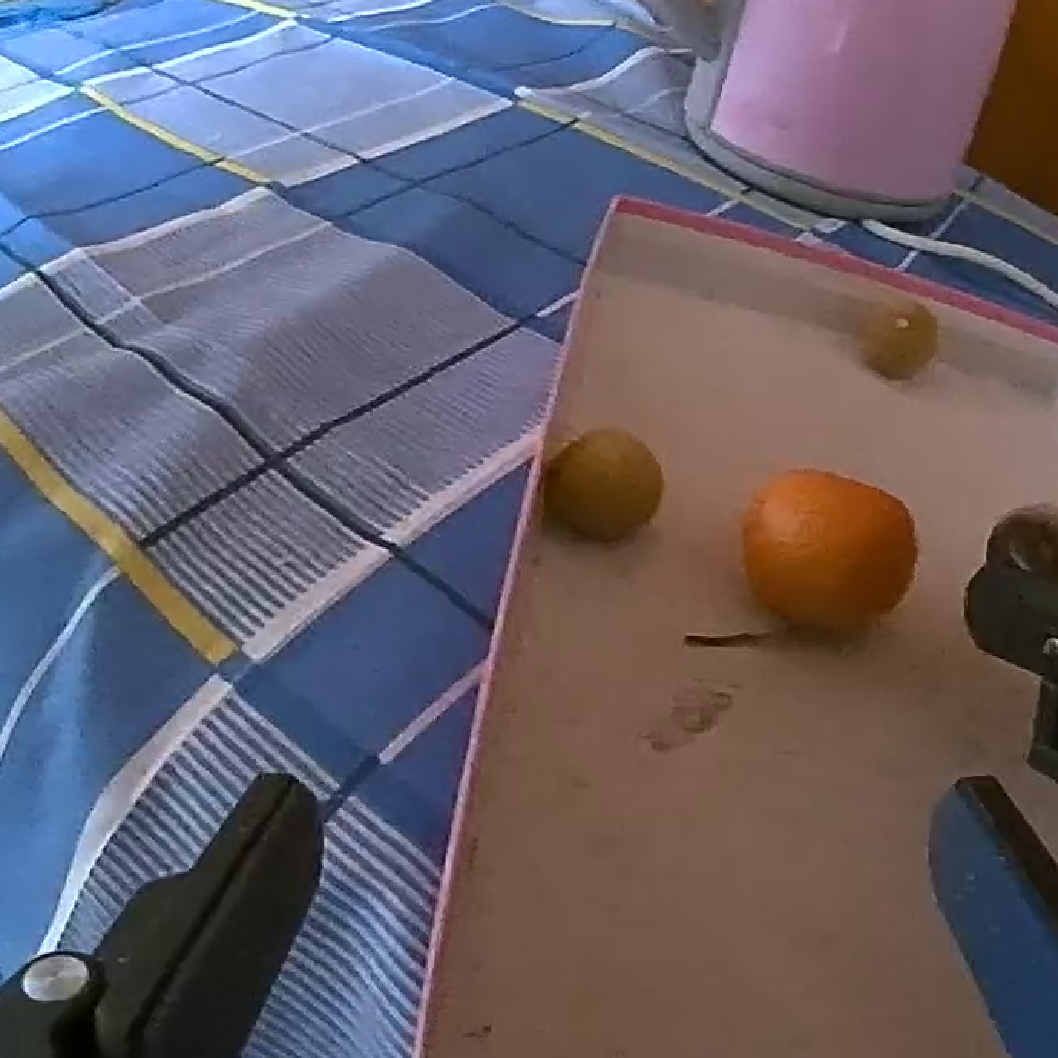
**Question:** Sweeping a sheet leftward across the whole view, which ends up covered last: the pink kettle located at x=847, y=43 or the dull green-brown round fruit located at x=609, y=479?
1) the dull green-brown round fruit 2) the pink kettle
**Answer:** 1

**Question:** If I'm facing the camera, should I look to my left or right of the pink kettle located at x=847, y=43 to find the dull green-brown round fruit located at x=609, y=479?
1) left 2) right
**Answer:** 2

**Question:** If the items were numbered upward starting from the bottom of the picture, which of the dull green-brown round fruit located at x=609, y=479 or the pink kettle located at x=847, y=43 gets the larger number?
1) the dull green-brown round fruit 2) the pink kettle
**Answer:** 2

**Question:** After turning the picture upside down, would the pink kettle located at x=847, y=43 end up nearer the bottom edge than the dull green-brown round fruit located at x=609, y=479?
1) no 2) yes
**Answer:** 2

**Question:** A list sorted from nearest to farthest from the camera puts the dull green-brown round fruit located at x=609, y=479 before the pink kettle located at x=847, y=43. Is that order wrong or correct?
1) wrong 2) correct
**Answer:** 2

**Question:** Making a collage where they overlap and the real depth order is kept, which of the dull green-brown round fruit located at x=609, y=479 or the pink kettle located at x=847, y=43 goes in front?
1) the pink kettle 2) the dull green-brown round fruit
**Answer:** 2

